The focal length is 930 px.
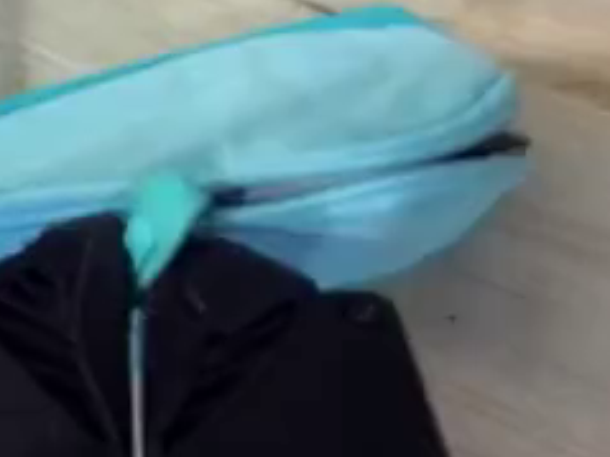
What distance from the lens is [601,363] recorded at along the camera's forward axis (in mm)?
307

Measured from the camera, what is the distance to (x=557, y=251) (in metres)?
0.305

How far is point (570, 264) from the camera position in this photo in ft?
0.999

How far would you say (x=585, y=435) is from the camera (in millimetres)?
309

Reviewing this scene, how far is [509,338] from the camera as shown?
30.9 centimetres

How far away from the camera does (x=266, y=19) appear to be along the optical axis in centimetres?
30.6

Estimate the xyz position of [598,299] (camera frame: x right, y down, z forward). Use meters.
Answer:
(0.086, 0.021, 0.305)

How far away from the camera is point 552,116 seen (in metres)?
0.300

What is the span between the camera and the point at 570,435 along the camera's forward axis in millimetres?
309

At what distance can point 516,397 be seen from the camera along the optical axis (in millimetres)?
310

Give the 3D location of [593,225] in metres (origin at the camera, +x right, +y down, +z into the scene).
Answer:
(0.085, -0.001, 0.303)

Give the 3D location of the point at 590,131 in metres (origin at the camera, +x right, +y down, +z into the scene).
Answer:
(0.084, -0.030, 0.300)
